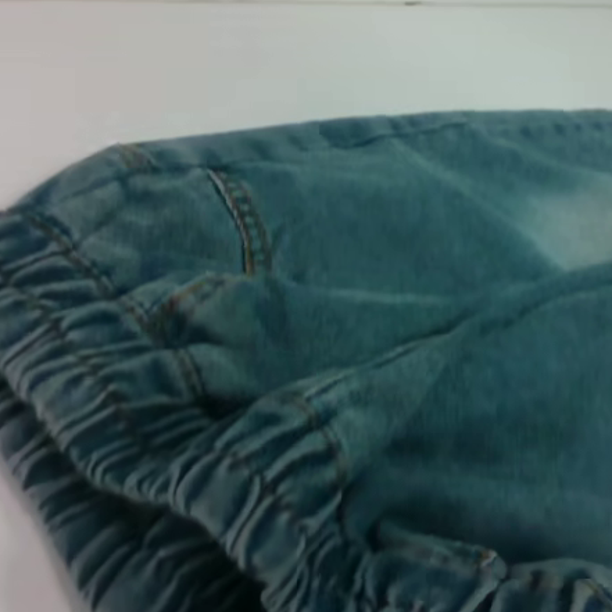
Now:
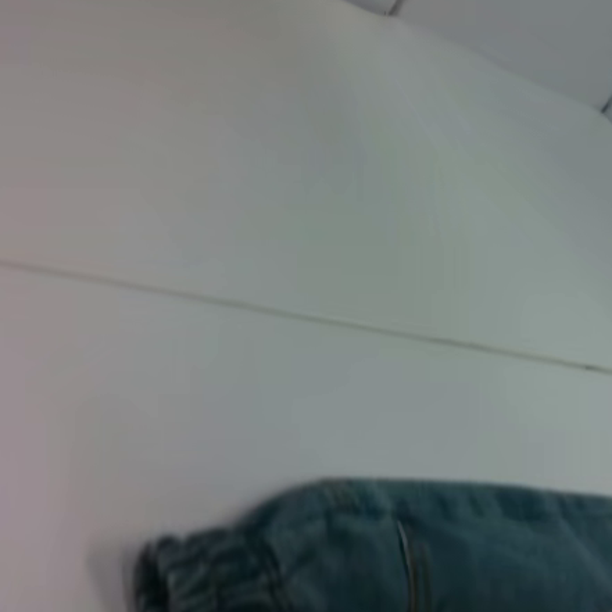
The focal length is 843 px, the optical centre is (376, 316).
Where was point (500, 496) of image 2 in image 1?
[323, 130]
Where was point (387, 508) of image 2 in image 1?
[194, 162]
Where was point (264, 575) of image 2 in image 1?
[54, 243]
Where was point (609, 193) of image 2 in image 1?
out of view
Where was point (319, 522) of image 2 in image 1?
[111, 186]
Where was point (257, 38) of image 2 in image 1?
out of view
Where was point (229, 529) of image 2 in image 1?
[2, 211]
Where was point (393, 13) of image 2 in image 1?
out of view
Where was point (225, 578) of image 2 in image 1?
[5, 252]
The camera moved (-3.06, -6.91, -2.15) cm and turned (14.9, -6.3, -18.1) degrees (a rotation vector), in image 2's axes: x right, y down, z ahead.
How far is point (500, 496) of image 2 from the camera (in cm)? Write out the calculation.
In image 1: (323, 130)
Lens distortion: small
With the camera's turn undone = (323, 130) rotated by (-14.9, 6.3, 18.1) degrees = (440, 356)
Shift in y = 356 - 496 = -140 px
Pixels from centre = 356 - 316 = 40 px
Depth = (focal length · move down - pixels from centre · move ahead) / shift = (843 · (-6.91) - 40 · (-2.15)) / (-140) = (-5825.13 - (-86)) / (-140) = -5739.13 / (-140) = 41.0 cm
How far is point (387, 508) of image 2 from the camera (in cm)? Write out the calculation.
In image 1: (194, 162)
Lens distortion: small
With the camera's turn undone = (194, 162) rotated by (-14.9, 6.3, 18.1) degrees = (312, 348)
Shift in y = 348 - 508 = -160 px
Pixels from centre = 348 - 316 = 32 px
Depth = (focal length · move down - pixels from centre · move ahead) / shift = (843 · (-6.91) - 32 · (-2.15)) / (-160) = (-5825.13 - (-68.8)) / (-160) = -5756.33 / (-160) = 36.0 cm
